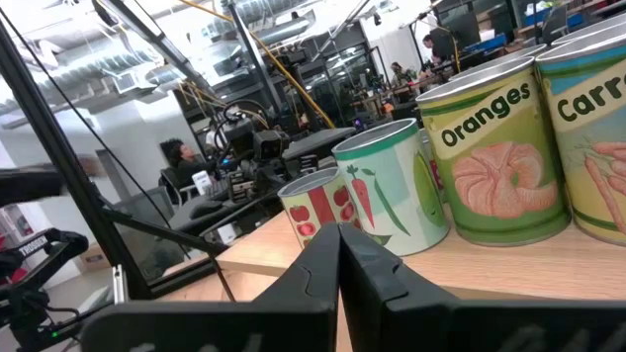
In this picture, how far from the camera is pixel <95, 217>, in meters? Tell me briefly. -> The z-distance from the camera to pixel <95, 217> is 0.673m.
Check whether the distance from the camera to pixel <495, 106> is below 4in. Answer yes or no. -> no
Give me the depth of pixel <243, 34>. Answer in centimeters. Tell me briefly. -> Pixel <243, 34> is at a depth of 112.8cm.
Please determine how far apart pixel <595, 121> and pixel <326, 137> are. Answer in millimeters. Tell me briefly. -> From pixel <595, 121> to pixel <326, 137> it is 1040mm.
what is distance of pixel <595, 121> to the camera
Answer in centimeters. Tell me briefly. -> The camera is separated from pixel <595, 121> by 14.9cm.
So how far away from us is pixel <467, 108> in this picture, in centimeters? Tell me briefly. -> Seen from the camera, pixel <467, 108> lies at a depth of 17.6cm.
